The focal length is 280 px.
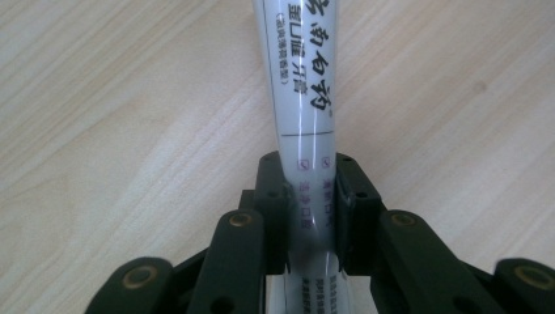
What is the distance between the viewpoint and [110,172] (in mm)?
130

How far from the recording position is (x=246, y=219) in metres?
0.071

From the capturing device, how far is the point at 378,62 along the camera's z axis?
13.3cm

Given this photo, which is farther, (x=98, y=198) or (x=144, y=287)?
(x=98, y=198)

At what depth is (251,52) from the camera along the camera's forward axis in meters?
0.131

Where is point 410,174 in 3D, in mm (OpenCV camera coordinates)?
(63, 9, 133)

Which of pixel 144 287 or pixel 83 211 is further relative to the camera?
pixel 83 211

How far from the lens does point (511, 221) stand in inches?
5.28

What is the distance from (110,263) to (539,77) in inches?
8.68

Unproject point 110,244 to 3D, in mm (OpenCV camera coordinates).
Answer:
(-76, 40, 130)

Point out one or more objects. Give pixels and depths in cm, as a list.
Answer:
- white plastic toothpaste tube (301,124): 7.9 cm

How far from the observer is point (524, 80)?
5.29 inches

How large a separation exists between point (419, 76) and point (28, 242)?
197 mm

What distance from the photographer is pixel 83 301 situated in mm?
129

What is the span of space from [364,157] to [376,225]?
6.3 centimetres

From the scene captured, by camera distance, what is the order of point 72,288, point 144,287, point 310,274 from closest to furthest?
point 144,287 < point 310,274 < point 72,288

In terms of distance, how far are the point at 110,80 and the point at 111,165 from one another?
3.9cm

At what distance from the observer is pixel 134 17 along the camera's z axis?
130 mm
